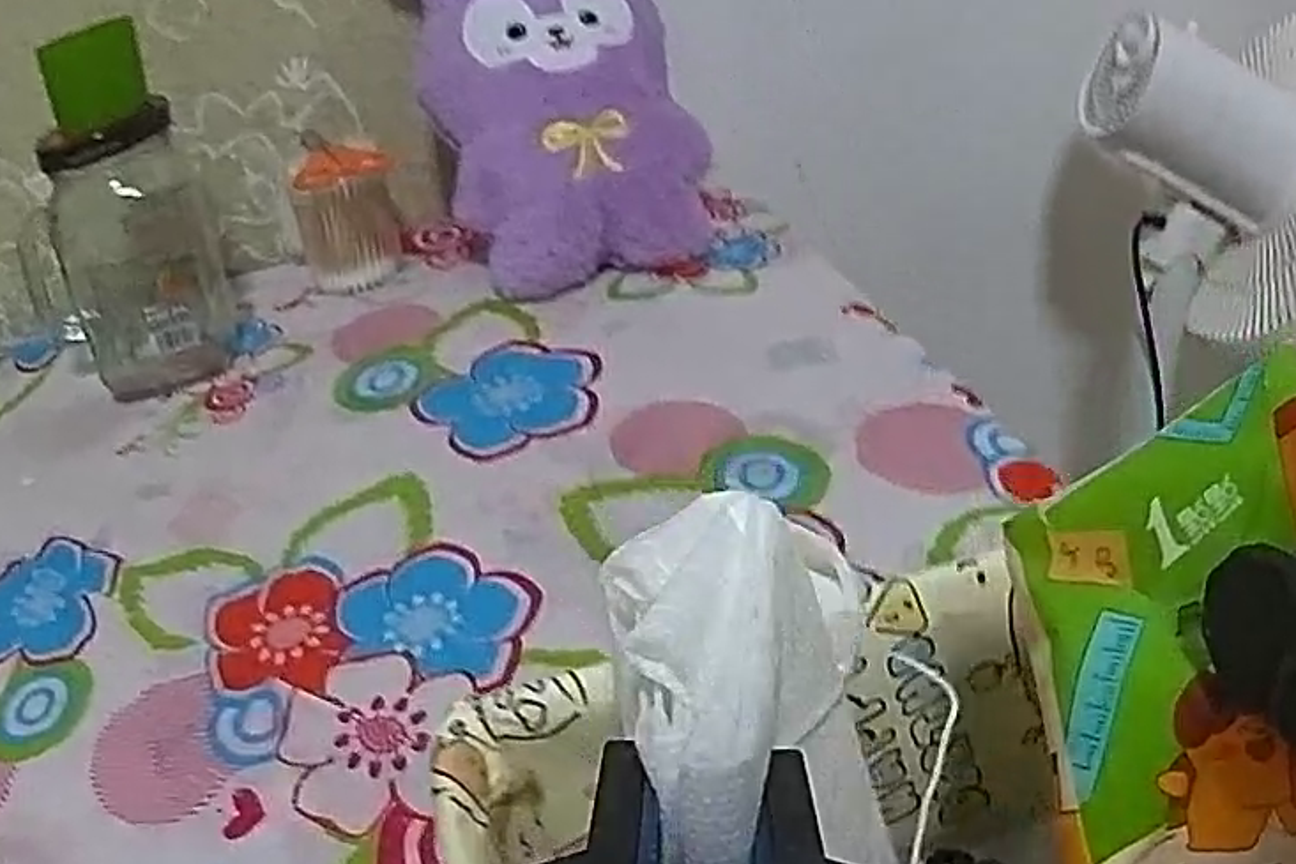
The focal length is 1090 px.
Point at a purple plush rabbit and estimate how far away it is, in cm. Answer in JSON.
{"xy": [541, 53], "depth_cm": 52.2}
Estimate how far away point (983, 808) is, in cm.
23.6
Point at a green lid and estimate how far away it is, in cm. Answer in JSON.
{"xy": [89, 69], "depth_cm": 42.4}
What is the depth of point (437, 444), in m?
0.442
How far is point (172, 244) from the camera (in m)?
0.475
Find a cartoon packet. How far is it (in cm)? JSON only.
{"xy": [1199, 843], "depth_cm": 12.2}
